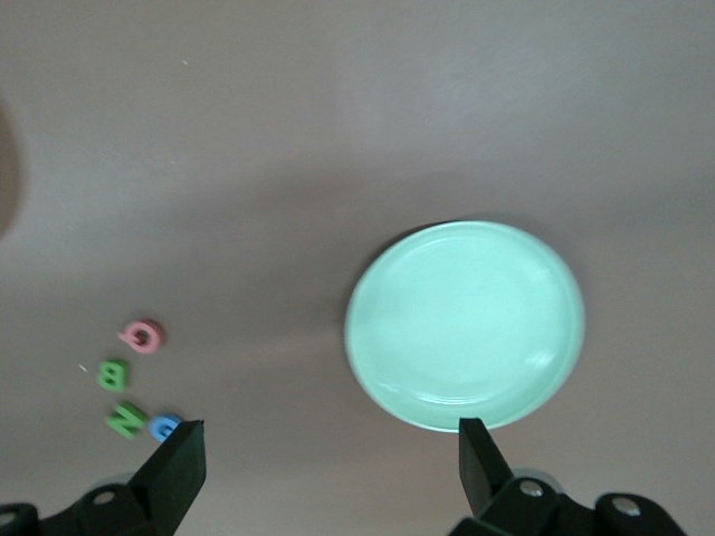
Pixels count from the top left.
Q1. For pixel (83, 354) and pixel (697, 41), which is farther from the camera?
A1. pixel (83, 354)

Q2. For pixel (230, 89) and pixel (260, 402), which is farther from the camera?
A2. pixel (260, 402)

Q3. For pixel (276, 143) and pixel (650, 440), which is farther from the camera?
A3. pixel (650, 440)

Q4. I want to know how far pixel (518, 137) is from the camera. Answer in inches.
A4. 13.7

